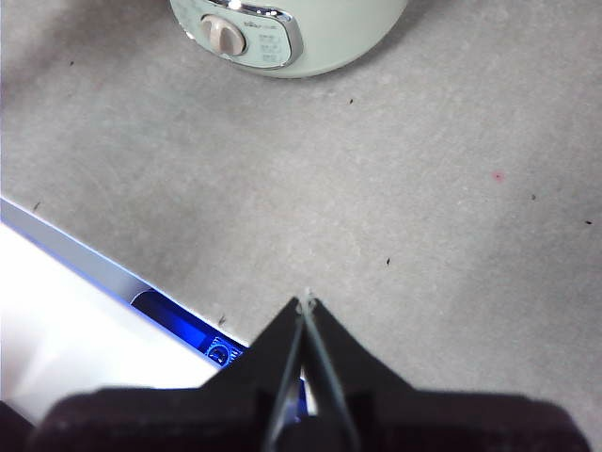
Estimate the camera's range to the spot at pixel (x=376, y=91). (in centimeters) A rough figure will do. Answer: The spot at pixel (x=376, y=91) sits about 44 cm away.
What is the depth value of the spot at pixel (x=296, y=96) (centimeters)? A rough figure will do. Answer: Approximately 44 cm.
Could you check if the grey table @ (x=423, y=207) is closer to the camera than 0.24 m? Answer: No.
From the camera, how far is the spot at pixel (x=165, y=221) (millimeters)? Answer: Roughly 418 mm from the viewpoint.
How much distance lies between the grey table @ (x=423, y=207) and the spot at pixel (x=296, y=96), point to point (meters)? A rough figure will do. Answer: I'd say 0.17 m.
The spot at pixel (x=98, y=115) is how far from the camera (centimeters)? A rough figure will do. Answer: About 44 cm from the camera.
